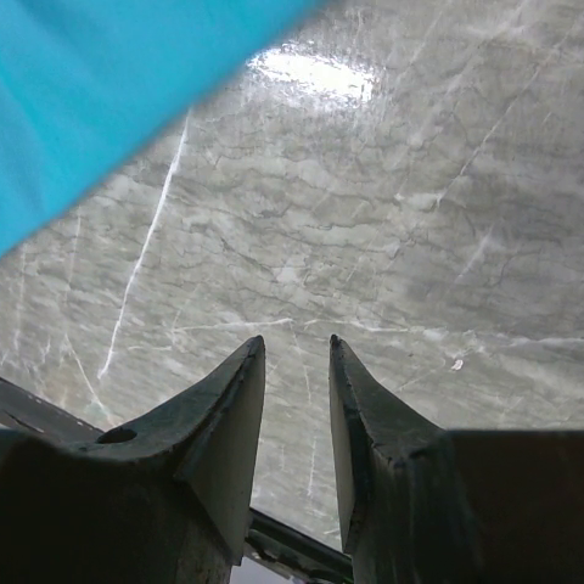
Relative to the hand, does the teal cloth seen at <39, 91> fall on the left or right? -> left
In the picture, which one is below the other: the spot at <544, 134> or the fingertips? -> the fingertips
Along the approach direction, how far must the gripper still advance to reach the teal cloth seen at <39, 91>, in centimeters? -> 11.8
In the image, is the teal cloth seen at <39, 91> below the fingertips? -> no
